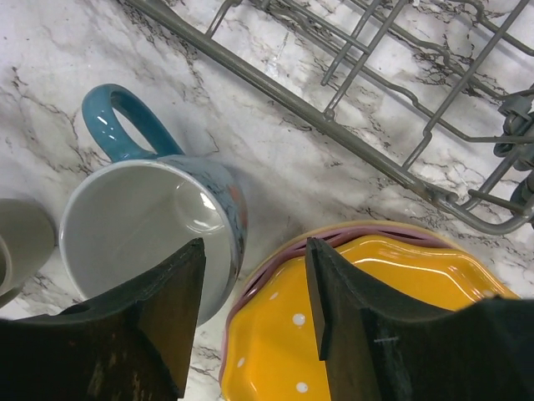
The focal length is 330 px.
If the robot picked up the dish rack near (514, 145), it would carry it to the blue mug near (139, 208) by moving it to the left in the frame.
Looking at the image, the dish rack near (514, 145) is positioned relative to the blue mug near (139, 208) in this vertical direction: up.
